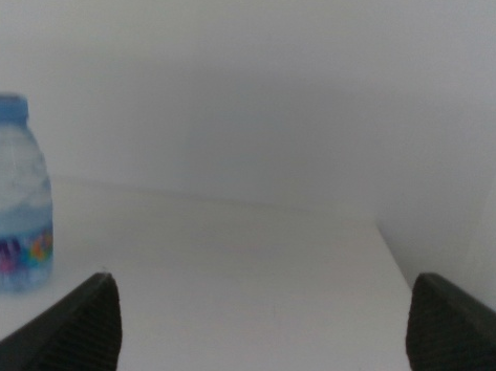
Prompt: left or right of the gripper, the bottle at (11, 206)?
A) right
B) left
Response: B

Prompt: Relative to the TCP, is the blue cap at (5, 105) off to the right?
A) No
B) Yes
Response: A

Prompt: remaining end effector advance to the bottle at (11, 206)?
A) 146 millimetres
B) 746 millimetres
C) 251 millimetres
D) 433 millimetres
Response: C

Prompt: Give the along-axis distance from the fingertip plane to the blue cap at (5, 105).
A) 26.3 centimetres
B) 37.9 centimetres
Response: A

